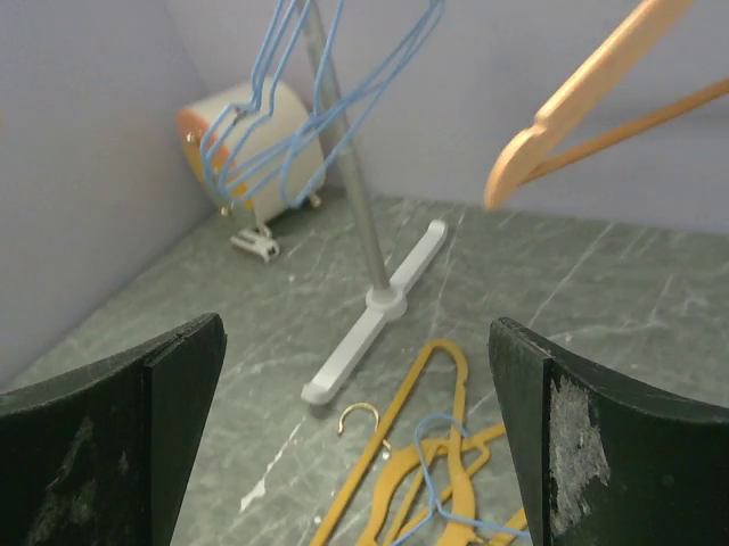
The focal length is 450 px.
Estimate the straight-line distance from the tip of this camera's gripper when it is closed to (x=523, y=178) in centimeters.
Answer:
16.7

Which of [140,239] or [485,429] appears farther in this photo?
[140,239]

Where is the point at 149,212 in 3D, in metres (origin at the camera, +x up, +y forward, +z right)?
(0.116, 0.897, -0.450)

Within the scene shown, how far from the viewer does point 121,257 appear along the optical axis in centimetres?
86.2

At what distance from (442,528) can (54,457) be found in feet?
1.423

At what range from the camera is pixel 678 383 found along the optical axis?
48.4 cm

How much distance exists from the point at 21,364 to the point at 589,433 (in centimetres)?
92.7

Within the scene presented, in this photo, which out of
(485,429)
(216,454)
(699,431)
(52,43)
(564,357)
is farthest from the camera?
(52,43)

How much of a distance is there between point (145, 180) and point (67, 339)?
327mm

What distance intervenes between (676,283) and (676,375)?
0.151 m

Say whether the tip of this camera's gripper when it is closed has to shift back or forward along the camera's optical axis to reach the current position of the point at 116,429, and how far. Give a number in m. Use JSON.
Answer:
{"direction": "back", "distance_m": 0.062}

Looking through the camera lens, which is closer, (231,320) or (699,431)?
(699,431)

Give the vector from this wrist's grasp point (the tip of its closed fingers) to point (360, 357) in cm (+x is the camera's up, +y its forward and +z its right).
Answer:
(-10.0, 44.7, -1.4)

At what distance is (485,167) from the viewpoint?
762mm

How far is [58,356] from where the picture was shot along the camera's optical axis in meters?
0.737

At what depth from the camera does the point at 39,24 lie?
68.8 centimetres

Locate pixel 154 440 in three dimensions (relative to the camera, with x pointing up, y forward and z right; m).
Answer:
(-0.040, 0.103, -0.051)

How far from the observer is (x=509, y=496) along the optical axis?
0.435 meters

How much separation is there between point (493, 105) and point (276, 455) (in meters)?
0.581

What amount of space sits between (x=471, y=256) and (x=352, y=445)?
348mm

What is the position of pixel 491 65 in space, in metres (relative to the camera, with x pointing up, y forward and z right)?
(0.298, 0.648, 0.172)

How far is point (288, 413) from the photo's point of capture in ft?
1.841

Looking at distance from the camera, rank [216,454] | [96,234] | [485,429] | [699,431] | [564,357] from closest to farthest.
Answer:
[699,431]
[564,357]
[485,429]
[216,454]
[96,234]

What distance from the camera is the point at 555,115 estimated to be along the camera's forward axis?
0.814ft

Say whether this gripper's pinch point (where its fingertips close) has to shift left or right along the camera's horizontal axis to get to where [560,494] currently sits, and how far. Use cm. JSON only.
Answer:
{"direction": "right", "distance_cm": 4.2}

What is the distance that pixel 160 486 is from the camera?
10.5 centimetres

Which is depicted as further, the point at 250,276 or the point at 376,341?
the point at 250,276
